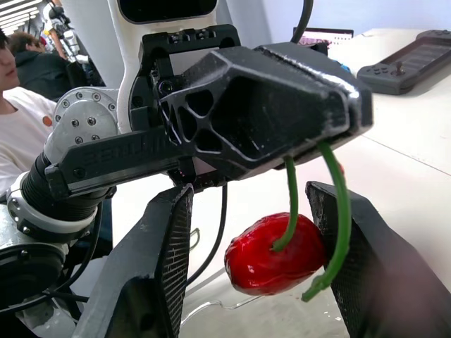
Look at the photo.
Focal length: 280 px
Would you mind estimating how wide the red cherry is? Round it. Use a full sentence.
=> The red cherry measures 0.02 m across.
Measure the red cherry for me, longest side. Round it. Use a full sentence.
=> Tip to tip, the red cherry measures about 0.03 m.
what is distance of the green stem to the camera
Round it. Use a full sentence.
=> The green stem has a depth from the camera of 0.08 m.
From this vantage point, how far off is the red cherry? Round it. Use a full sentence.
=> The camera's distance to the red cherry comes out to 0.08 m.
